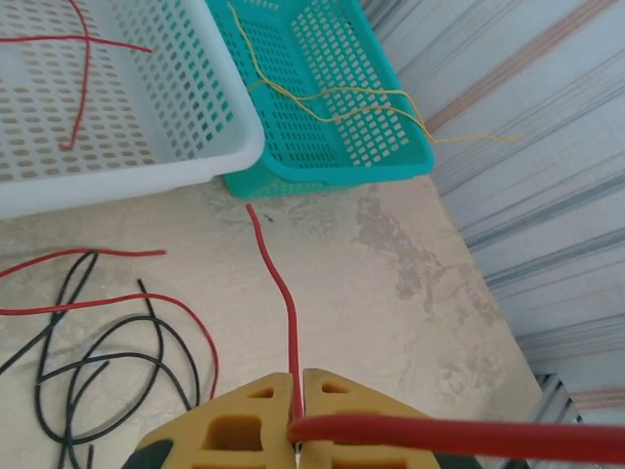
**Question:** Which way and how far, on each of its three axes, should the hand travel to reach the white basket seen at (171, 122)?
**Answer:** The white basket is 11.3 centimetres to the left, 1.2 centimetres up and 30.5 centimetres forward.

